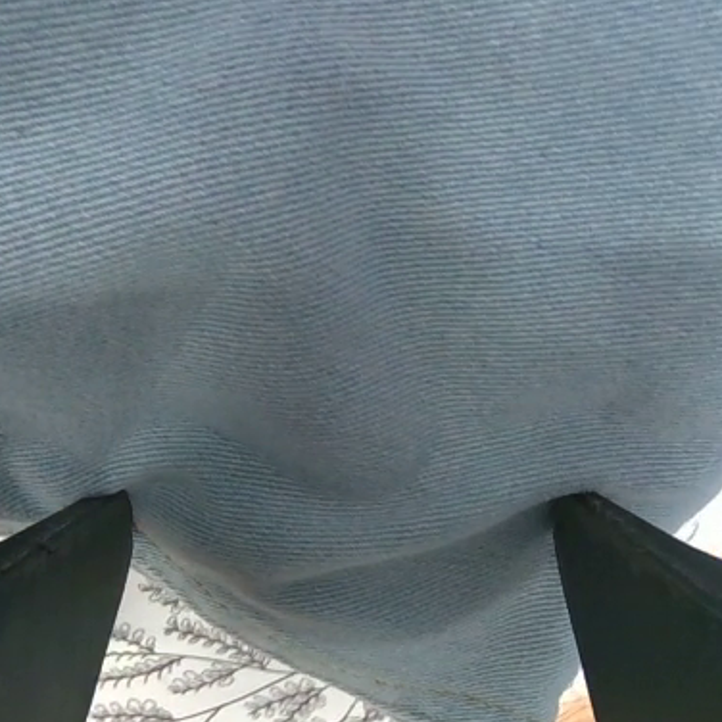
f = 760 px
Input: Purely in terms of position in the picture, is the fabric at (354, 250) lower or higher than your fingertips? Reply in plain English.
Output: The fabric at (354, 250) is higher in the picture.
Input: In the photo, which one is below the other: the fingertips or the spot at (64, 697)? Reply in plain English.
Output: The spot at (64, 697) appears below the fingertips in the photo.
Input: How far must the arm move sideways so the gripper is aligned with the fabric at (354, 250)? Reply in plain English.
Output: Roughly 0.2 centimetres right for the fabric at (354, 250).
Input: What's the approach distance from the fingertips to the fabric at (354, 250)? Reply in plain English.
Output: Roughly 0.8 centimetres.
